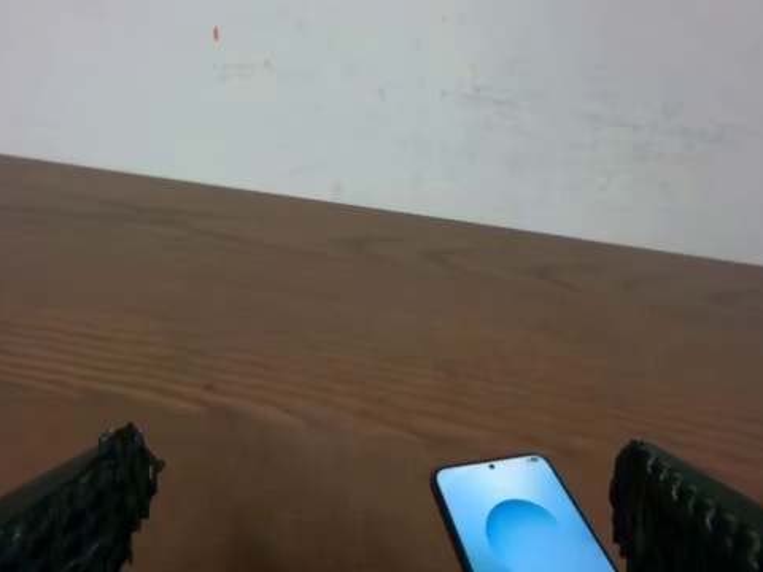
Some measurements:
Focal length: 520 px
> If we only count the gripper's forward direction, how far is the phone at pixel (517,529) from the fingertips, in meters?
0.11 meters.
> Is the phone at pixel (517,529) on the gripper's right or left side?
I'm going with right.
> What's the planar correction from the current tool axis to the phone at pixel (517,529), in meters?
You'd move 0.07 meters right and 0.16 meters down.
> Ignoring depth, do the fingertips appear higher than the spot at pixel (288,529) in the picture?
Yes.
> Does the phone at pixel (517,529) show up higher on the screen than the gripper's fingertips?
No.
